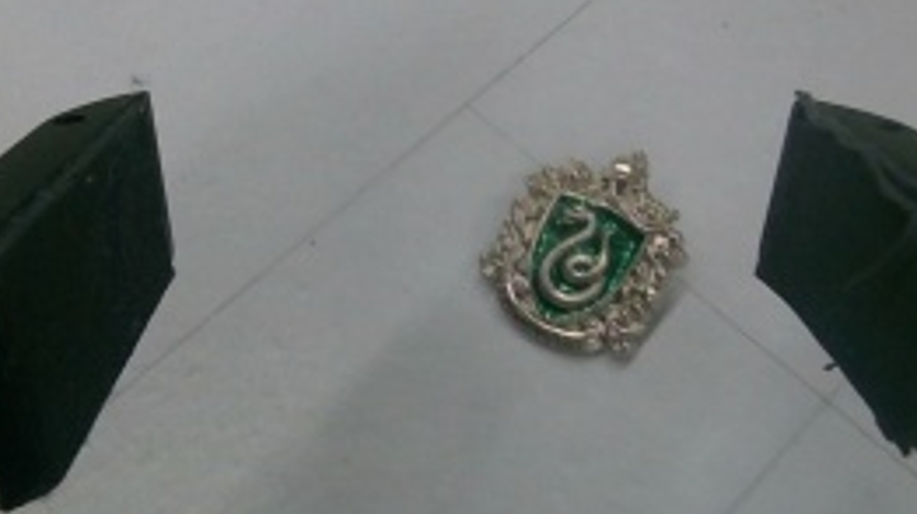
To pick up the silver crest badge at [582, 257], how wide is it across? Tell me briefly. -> 3.2 centimeters or so.
